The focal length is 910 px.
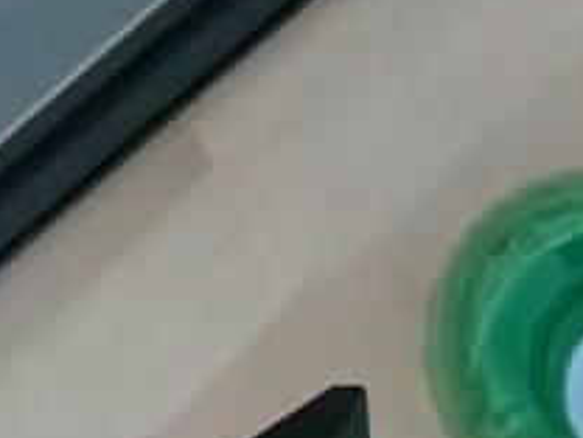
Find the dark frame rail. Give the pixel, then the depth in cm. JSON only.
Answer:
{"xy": [121, 105], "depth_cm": 26.8}

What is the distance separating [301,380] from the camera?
270mm

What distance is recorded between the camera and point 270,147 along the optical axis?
0.274m

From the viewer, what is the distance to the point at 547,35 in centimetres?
25.7

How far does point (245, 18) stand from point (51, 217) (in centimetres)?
8.3

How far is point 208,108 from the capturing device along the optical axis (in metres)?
0.279

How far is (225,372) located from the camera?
0.902 ft

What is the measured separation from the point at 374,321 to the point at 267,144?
0.198 feet

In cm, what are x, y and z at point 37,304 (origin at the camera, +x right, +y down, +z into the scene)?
(-7.2, 2.6, 28.9)

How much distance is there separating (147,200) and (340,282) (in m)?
0.062

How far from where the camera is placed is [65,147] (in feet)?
0.895

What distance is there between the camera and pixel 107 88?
271 millimetres

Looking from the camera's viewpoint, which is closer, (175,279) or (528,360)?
(528,360)

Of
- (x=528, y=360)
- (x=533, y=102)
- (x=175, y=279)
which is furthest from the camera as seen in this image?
(x=175, y=279)

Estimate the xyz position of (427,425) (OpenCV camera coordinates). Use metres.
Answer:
(0.040, 0.060, 0.260)

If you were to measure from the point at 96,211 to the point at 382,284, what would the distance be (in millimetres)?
87

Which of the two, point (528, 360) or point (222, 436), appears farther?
point (222, 436)

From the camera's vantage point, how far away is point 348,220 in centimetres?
26.8
